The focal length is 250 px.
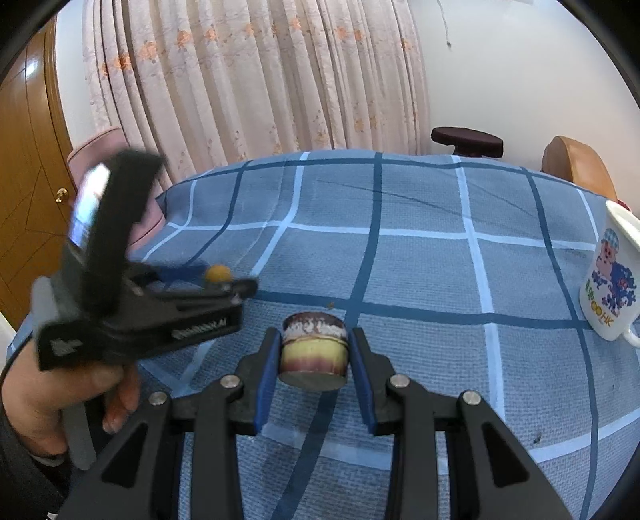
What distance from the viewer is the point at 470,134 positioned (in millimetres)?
1408

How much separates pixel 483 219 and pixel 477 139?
1.763 metres

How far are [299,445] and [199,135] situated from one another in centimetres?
115.0

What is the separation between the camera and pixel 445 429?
0.064 meters

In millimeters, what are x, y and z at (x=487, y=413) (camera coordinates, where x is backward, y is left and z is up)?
(-55, -57, -45)

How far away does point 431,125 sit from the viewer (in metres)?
1.867

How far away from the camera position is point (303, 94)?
106.3 centimetres

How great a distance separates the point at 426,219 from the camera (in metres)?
0.242

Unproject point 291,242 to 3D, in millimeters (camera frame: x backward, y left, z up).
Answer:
(-261, 22, 34)

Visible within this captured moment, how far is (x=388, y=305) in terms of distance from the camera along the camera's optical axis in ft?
0.580

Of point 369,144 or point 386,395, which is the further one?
point 369,144

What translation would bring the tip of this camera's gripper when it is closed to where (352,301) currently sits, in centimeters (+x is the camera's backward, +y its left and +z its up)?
(-5.8, -2.9, 1.6)

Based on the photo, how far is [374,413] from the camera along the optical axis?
6.8 cm

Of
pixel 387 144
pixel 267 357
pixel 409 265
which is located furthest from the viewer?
pixel 387 144

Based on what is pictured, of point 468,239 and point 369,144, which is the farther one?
point 369,144

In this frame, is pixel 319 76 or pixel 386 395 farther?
pixel 319 76

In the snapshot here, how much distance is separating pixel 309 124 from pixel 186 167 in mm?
707

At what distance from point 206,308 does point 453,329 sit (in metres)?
0.159

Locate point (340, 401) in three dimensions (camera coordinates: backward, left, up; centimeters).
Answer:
(-13.1, -1.6, -7.5)

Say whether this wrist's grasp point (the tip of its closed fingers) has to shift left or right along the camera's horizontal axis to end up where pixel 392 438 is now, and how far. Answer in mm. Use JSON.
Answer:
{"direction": "right", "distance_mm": 42}

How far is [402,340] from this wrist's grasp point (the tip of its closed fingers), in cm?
6.3

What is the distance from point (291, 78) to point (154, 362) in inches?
55.17

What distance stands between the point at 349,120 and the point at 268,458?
5.419 feet

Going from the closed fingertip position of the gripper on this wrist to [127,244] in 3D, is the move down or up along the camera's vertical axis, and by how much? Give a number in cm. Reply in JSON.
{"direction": "up", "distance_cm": 5.0}

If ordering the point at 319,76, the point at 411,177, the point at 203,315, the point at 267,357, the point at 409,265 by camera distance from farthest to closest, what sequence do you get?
the point at 319,76, the point at 411,177, the point at 409,265, the point at 203,315, the point at 267,357

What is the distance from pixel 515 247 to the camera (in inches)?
7.38

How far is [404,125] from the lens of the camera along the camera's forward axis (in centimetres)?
167.3
